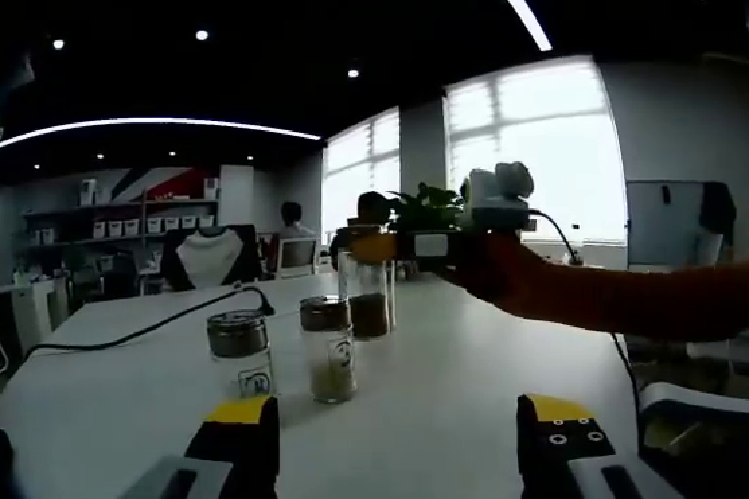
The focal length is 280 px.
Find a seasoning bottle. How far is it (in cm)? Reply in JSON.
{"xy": [327, 324], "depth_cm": 21.6}
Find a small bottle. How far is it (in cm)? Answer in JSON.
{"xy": [240, 350], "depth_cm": 15.5}
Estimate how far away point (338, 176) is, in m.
3.98
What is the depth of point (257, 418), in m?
0.09
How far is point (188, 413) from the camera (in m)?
0.17
